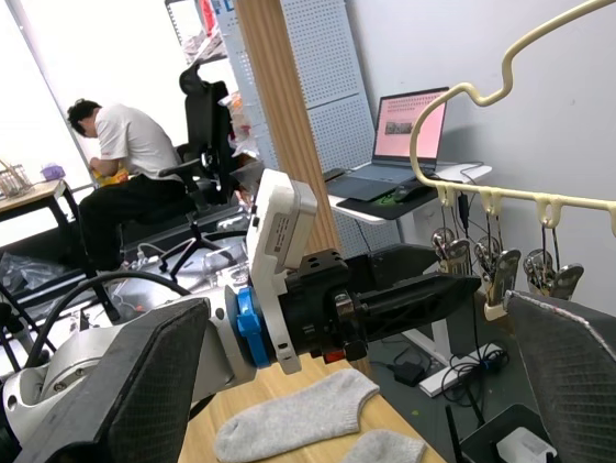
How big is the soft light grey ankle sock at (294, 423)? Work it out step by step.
True span ≈ 19.2 cm
Edge pixels: (216, 455), (378, 389)
Span in pixels = √((378 - 216)² + (455 - 389)²) = 175 px
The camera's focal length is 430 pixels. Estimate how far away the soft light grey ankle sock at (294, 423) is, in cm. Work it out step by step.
Depth = focal length × true span / span in pixels = 430 × 19.2 / 175 = 47.2 cm
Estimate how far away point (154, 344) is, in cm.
7.6
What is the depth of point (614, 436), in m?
0.067
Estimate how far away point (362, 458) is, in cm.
39.3
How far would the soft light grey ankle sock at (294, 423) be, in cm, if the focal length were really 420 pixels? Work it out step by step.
Depth = focal length × true span / span in pixels = 420 × 19.2 / 175 = 46.1 cm
